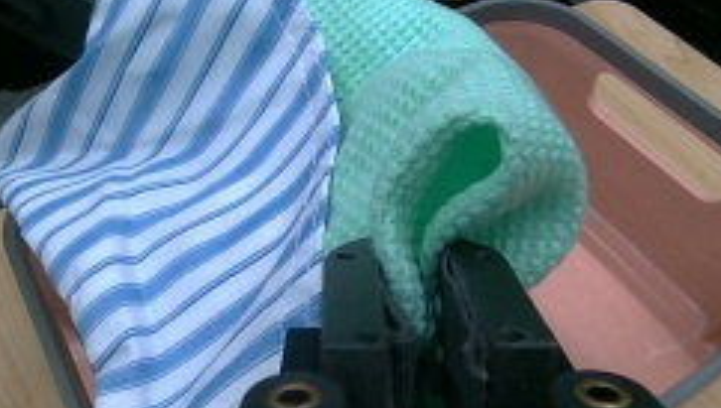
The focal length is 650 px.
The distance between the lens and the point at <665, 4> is 59.4 inches.
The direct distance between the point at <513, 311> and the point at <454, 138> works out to 1.1 inches.
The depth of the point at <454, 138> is 3.8 inches.
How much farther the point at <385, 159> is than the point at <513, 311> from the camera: 0.9 inches.
